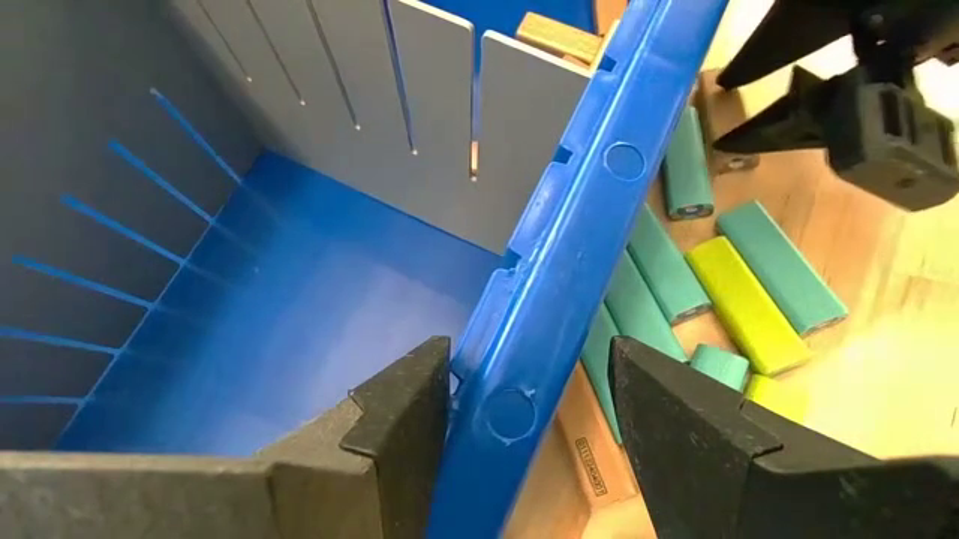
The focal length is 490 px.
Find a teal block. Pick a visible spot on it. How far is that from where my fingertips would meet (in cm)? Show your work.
Where the fingertips would meet: at (528, 358), depth ~ 11.0 cm
Teal block: at (684, 301), depth ~ 25.6 cm
Ahead = object depth - fingertip depth = 25.6 - 11.0 = 14.6 cm
Right of the fingertips ~ 9.6 cm
Down from the fingertips ~ -0.4 cm
Distance = sqrt(ahead**2 + right**2 + down**2) = sqrt(14.6**2 + 9.6**2 + (-0.4)**2) = 17.5 cm
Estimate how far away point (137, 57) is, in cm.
21.6
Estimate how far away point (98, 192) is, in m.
0.226
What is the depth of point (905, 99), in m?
0.198
